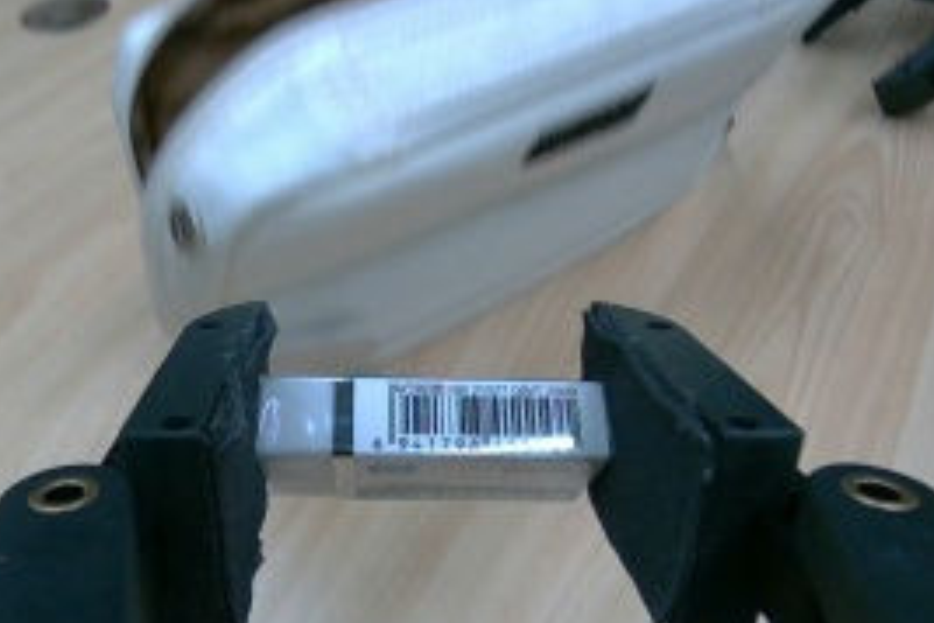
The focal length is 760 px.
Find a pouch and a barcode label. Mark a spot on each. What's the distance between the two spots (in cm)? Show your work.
Pouch: at (460, 131), depth ≈ 16.5 cm
Barcode label: at (432, 439), depth ≈ 9.2 cm
Offset in the image plane ≈ 6.3 cm
Depth offset = 16.5 - 9.2 = 7.3 cm
Distance = √(offset in the image plane² + depth offset²) = √(6.3² + 7.3²) = 9.6 cm
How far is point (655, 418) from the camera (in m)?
0.085
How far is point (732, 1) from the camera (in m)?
0.190
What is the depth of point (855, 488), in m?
0.071
